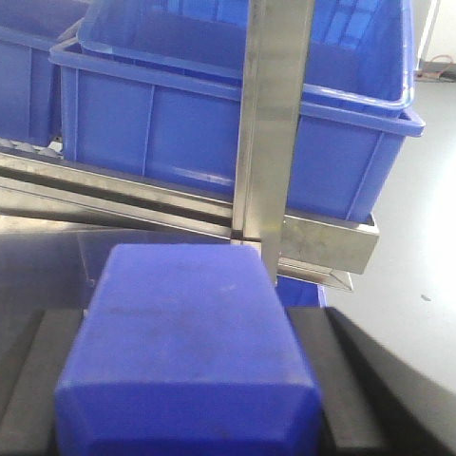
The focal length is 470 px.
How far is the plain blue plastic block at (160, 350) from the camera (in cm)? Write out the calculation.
Real size ≈ 4.0 cm
Endpoints: (71, 350), (300, 350)
Size in the image = 300 - 71 = 229 px
Depth = focal length * real size / size in the image = 470 * 4.0 / 229 = 8.2 cm
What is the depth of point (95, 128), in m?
0.648
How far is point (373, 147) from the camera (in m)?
0.596
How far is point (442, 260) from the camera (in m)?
1.823
